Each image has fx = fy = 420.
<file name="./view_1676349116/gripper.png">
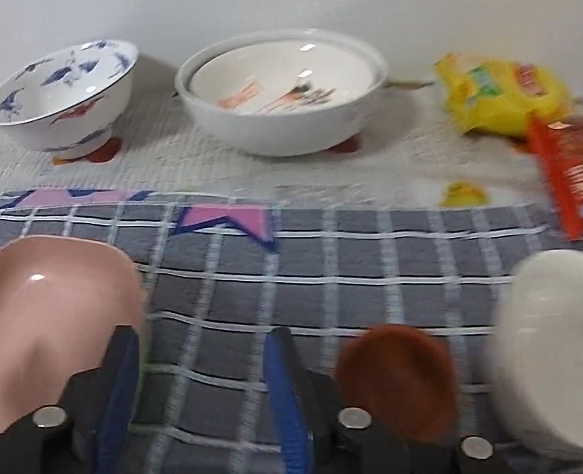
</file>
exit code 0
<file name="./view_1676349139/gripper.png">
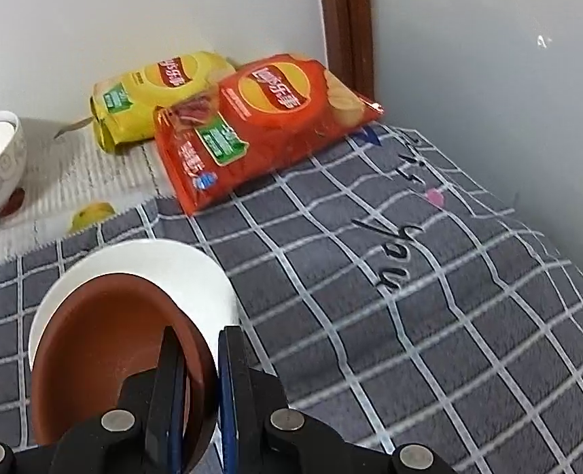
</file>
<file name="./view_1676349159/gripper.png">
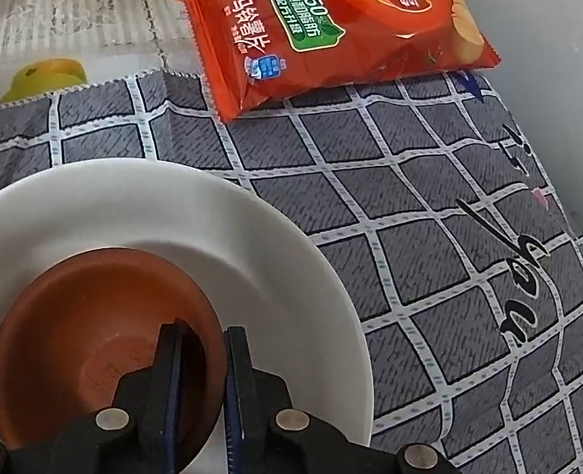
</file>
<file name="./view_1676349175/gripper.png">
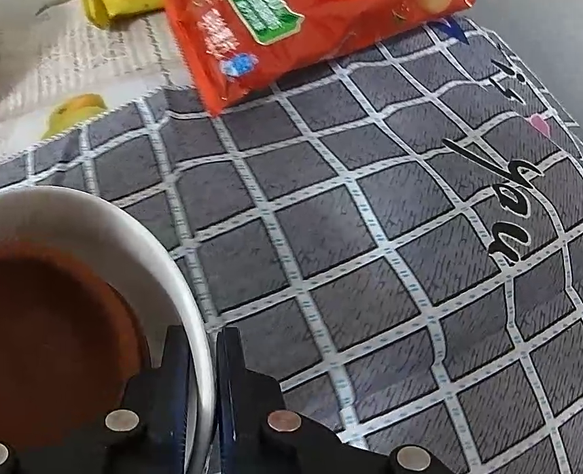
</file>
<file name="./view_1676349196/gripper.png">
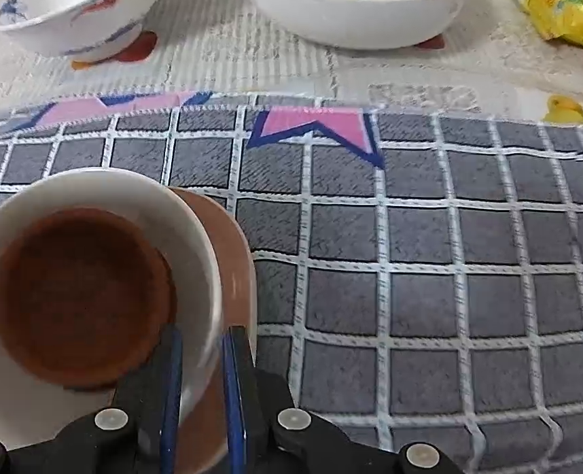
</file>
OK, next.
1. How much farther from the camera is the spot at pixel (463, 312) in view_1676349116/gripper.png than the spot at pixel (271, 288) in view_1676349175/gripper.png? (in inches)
3.2
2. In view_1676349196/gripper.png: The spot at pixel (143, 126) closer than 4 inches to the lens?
nope
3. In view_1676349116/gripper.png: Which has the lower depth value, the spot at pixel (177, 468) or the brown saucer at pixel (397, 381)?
spot at pixel (177, 468)
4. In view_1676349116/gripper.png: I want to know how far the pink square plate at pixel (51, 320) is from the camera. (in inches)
9.3
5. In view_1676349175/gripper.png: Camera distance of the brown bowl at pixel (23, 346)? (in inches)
3.9
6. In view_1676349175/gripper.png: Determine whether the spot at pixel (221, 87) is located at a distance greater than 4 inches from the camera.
yep
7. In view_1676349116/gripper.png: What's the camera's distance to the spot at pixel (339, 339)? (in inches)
10.0
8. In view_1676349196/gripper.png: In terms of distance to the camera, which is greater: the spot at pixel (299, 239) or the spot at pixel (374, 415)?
spot at pixel (299, 239)
